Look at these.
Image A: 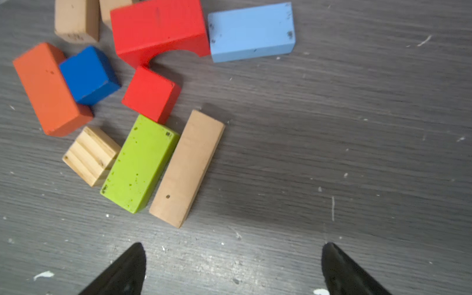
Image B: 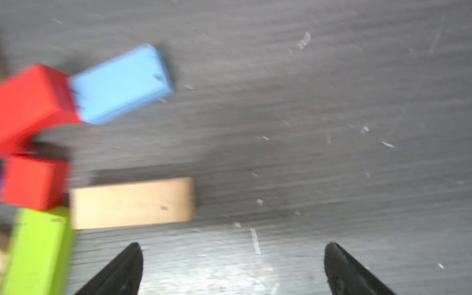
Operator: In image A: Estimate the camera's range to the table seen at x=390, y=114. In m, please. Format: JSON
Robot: {"result_m": 0.139}
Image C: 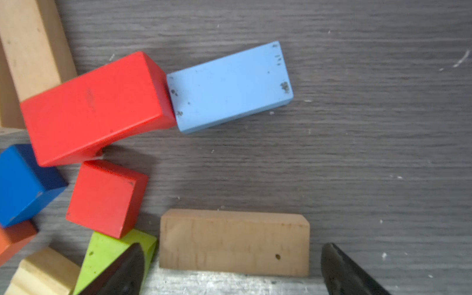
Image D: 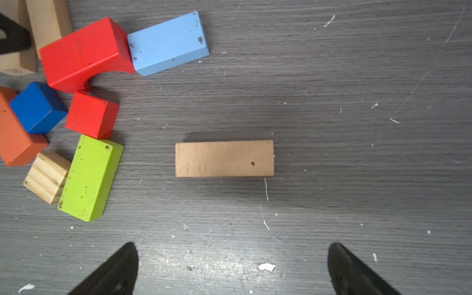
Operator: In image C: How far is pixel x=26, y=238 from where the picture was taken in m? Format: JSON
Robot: {"result_m": 0.116}
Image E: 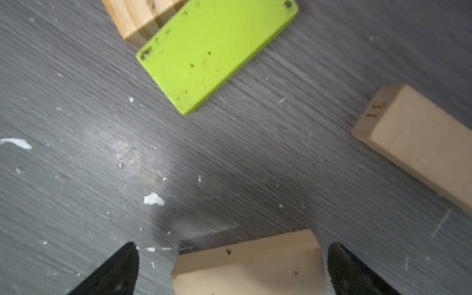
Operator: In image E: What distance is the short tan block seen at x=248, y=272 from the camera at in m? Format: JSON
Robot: {"result_m": 0.095}
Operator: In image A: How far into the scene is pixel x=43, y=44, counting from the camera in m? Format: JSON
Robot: {"result_m": 0.143}
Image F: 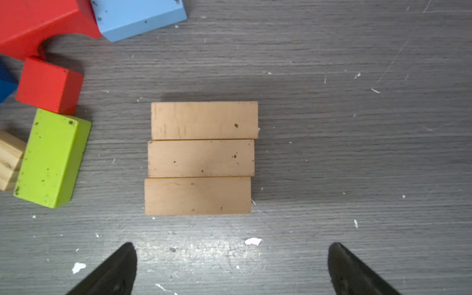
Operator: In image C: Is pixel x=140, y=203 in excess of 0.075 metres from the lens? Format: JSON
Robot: {"result": true}
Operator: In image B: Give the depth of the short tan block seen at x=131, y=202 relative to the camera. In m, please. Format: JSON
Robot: {"result_m": 0.125}
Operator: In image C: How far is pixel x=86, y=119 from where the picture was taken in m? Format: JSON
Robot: {"result_m": 0.087}
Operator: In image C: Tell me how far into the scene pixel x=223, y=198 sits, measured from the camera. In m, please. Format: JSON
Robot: {"result_m": 0.114}
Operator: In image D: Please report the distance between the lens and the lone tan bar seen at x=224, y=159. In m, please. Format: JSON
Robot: {"result_m": 0.146}
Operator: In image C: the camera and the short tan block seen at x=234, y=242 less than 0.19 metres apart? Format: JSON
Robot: {"result": true}
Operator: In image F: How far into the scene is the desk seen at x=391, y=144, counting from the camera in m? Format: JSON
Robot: {"result_m": 0.148}
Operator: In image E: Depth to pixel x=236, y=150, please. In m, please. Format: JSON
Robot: {"result_m": 0.099}
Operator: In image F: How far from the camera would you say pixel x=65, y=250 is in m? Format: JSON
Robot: {"result_m": 0.159}
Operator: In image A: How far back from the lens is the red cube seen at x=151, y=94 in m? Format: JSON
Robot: {"result_m": 0.138}
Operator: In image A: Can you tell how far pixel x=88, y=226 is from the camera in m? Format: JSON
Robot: {"result_m": 0.158}
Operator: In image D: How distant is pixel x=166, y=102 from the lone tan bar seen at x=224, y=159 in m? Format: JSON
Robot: {"result_m": 0.071}
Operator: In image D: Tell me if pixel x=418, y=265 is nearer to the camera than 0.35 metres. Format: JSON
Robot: {"result": true}
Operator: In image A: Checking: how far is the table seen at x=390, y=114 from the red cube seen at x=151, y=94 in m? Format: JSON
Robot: {"result_m": 0.170}
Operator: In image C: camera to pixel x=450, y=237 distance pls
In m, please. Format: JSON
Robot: {"result_m": 0.106}
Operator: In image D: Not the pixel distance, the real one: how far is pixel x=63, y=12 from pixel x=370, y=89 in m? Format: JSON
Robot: {"result_m": 0.269}
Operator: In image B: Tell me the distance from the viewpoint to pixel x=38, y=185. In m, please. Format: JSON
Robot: {"result_m": 0.133}
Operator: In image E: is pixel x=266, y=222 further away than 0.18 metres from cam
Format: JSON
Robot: {"result": false}
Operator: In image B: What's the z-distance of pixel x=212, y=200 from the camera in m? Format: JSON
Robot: {"result_m": 0.138}
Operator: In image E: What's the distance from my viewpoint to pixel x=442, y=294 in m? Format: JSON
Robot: {"result_m": 0.109}
